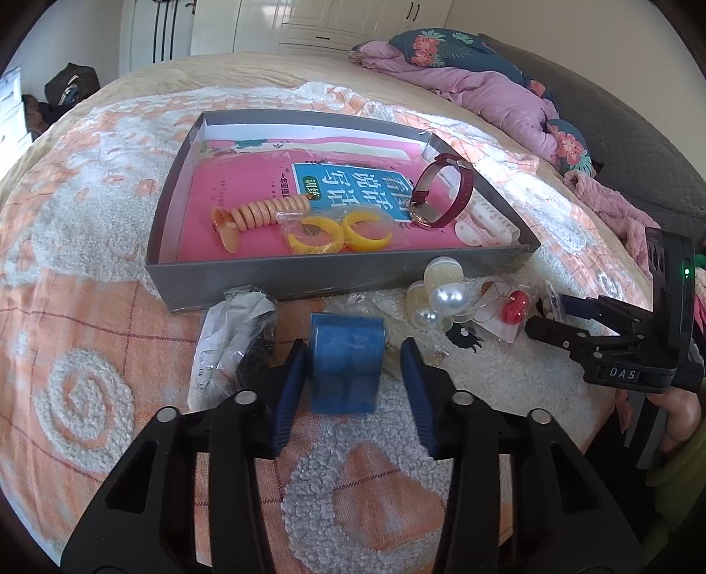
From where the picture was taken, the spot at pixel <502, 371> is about 6.0in away.
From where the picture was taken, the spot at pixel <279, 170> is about 9.0in away.
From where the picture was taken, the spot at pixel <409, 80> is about 44.1in away.
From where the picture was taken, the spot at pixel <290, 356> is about 4.1in away.
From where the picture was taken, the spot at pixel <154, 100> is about 13.1in away.
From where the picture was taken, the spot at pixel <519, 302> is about 6.9in away.
